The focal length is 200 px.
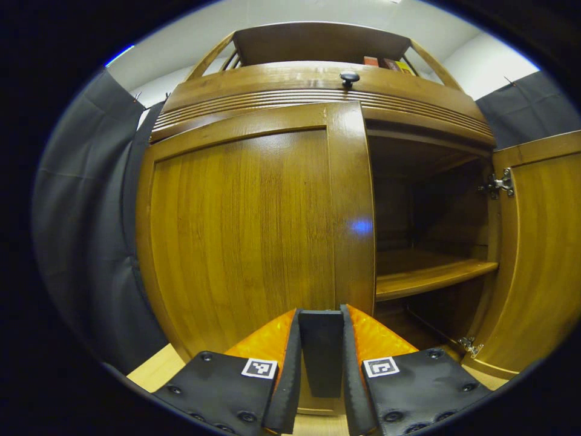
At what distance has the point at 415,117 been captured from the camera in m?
0.189

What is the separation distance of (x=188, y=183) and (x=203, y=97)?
159 millimetres

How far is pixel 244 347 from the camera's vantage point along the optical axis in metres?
0.086

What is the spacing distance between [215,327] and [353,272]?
17.9 cm

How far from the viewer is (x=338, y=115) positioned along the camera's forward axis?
0.151 m

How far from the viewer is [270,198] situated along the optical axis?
0.557 ft

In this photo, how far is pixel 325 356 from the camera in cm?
11.4

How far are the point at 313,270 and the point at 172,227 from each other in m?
0.169

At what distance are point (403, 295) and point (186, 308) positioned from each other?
0.919ft

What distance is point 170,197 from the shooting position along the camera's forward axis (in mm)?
202

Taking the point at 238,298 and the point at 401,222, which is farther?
the point at 401,222

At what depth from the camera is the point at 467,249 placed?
0.266 metres

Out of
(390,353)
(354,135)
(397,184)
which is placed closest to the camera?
(390,353)

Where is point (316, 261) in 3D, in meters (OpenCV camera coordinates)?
(0.021, 0.042, 0.159)

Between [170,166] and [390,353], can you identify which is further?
[170,166]

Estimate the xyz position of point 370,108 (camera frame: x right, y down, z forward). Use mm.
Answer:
(96, -162, 195)

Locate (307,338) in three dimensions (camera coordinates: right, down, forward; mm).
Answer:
(9, 99, 116)

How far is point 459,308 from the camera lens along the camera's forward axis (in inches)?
10.18

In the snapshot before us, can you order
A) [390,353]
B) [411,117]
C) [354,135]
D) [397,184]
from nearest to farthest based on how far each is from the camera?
[390,353]
[354,135]
[411,117]
[397,184]

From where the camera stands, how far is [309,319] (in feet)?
0.389

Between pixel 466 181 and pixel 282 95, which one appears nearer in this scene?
pixel 282 95

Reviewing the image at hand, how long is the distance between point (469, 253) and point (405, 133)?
0.988 ft

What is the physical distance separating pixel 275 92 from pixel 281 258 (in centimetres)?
23.1
